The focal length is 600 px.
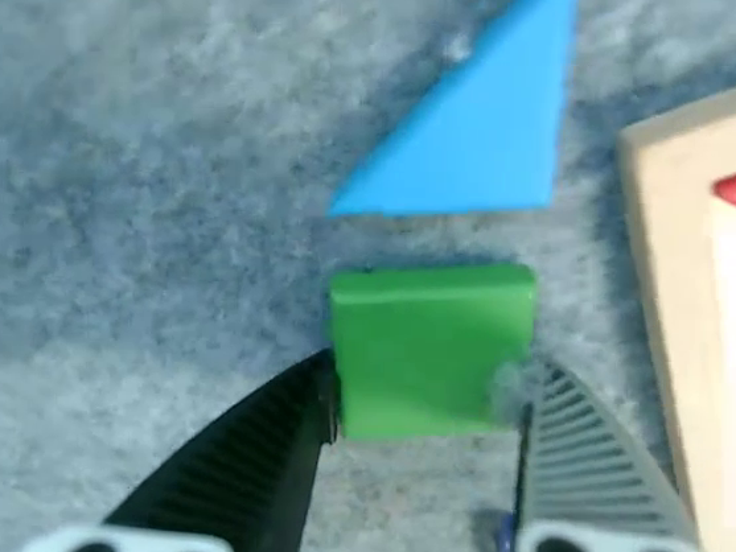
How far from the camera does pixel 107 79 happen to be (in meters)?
0.09

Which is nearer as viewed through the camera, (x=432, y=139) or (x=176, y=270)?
(x=432, y=139)

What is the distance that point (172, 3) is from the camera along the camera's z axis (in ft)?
0.28

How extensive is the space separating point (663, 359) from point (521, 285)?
33 mm

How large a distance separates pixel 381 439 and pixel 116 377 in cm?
5.7

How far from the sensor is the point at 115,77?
9.0cm

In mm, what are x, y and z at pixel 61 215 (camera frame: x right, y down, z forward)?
(-52, -10, 102)

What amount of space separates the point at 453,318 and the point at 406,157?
0.03m

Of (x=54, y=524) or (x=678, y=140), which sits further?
(x=54, y=524)

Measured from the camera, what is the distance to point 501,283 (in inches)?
3.95

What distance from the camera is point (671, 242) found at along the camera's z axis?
0.314 ft

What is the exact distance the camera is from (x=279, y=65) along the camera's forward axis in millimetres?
89

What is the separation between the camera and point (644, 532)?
76mm

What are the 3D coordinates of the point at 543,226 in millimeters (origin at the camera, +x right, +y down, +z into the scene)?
(30, -9, 103)

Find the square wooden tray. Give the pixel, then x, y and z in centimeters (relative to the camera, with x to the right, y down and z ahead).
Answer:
[660,266], at (4.7, -0.2, 9.8)

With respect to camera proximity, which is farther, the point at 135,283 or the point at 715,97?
the point at 135,283

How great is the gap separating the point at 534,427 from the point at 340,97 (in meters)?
0.06

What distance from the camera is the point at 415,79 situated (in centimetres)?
9.1
